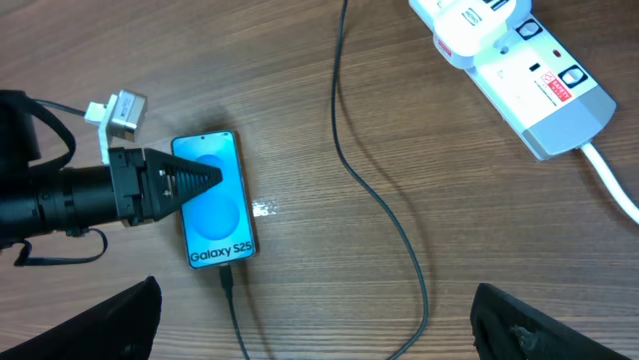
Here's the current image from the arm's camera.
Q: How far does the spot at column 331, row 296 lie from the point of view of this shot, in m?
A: Around 0.322 m
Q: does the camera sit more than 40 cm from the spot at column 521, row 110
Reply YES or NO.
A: NO
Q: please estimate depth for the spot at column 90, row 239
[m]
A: Around 0.427 m
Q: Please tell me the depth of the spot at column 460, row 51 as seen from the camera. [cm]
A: Around 26.5 cm
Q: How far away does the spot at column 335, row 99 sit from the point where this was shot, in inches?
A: Around 13.6 in
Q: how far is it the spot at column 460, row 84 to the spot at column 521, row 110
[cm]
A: Around 6.2 cm
